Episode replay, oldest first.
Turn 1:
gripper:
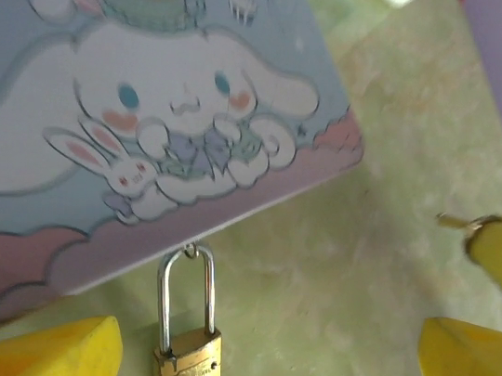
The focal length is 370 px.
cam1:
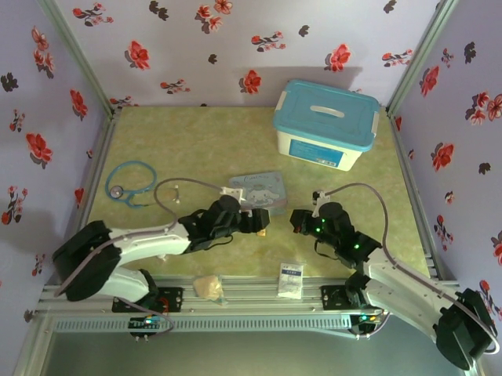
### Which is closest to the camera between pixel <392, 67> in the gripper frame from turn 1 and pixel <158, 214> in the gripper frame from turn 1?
Pixel <158, 214> in the gripper frame from turn 1

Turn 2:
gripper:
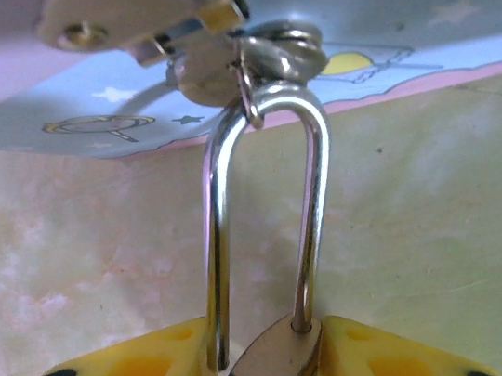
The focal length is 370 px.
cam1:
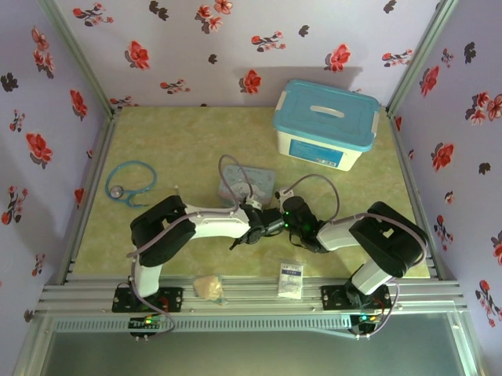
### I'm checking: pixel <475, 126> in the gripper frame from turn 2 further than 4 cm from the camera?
Yes

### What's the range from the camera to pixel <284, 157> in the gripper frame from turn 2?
10 cm

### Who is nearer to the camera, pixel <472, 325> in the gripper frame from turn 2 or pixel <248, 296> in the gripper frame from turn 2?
Pixel <472, 325> in the gripper frame from turn 2

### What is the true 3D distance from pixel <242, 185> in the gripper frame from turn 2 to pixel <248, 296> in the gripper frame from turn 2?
3 cm

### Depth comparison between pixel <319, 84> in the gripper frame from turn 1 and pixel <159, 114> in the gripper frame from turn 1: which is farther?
Pixel <319, 84> in the gripper frame from turn 1

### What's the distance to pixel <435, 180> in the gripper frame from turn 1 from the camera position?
35 cm

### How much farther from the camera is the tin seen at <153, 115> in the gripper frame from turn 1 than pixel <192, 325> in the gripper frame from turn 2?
3 cm

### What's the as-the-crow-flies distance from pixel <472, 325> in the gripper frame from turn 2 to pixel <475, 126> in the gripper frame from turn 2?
4 cm

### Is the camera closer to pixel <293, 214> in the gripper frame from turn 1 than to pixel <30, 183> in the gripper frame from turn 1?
No

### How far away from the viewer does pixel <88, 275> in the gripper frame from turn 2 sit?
14 cm

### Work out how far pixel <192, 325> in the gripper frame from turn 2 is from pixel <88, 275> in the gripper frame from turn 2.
7 cm

